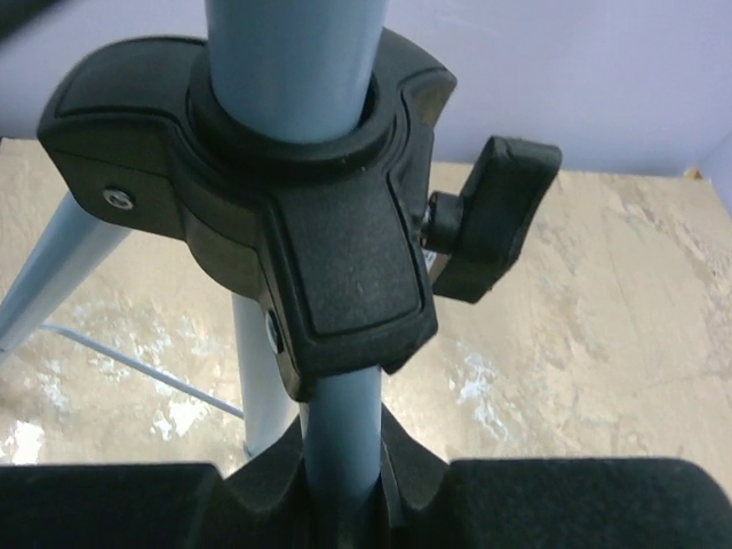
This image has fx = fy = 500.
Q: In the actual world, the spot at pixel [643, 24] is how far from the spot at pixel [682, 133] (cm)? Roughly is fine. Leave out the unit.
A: 17
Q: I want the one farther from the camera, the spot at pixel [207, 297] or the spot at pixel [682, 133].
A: spot at pixel [682, 133]
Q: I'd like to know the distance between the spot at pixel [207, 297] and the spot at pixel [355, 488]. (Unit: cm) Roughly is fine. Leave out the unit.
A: 30
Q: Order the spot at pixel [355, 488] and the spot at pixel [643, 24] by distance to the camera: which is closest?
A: spot at pixel [355, 488]
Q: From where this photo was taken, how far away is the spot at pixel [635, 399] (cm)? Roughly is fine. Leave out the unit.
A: 40
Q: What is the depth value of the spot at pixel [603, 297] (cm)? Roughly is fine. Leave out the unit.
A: 44
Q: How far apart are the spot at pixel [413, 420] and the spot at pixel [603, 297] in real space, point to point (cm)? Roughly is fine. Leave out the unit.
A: 22
